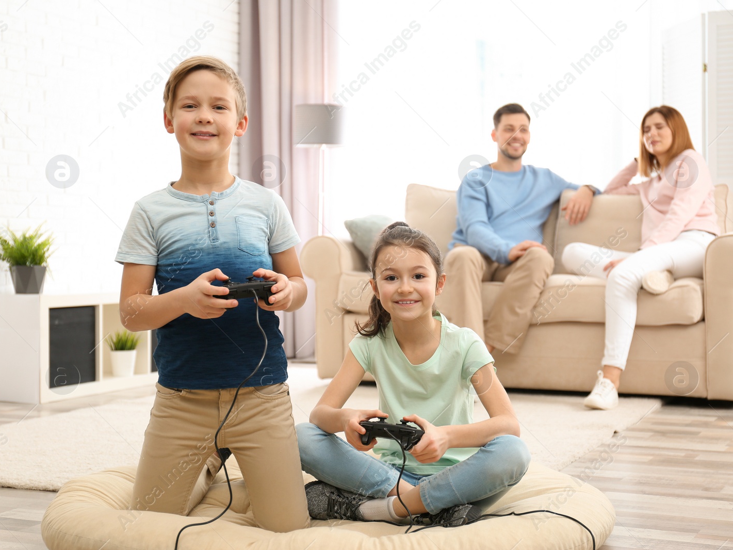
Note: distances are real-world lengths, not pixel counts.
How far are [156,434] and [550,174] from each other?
105 inches

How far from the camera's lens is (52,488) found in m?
1.95

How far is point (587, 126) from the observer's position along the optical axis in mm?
4245

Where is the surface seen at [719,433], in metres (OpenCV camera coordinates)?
(1.10, 0.49, 2.45)

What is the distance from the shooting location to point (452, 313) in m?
3.10

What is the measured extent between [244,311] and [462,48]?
11.5ft

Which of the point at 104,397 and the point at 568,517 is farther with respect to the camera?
the point at 104,397

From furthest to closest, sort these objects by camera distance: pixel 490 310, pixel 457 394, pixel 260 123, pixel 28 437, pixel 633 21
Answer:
pixel 260 123, pixel 633 21, pixel 490 310, pixel 28 437, pixel 457 394

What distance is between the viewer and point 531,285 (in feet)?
10.2

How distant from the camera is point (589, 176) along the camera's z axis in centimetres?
427

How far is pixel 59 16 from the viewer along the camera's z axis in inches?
148

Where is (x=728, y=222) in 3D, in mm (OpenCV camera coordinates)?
(1590, -232, 3455)

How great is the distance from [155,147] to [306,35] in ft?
3.84

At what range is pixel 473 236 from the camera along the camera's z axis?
10.9 feet

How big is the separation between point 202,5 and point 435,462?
3.88 metres

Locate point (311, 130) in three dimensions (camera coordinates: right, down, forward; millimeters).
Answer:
(-311, -814, 4452)

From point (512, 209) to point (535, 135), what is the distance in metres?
0.98

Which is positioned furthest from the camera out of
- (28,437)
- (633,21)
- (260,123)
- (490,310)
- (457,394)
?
(260,123)

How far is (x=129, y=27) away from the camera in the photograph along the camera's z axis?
4.18 metres

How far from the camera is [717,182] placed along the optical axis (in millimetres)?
3771

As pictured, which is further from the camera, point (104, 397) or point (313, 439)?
point (104, 397)

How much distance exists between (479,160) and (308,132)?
3.22 feet
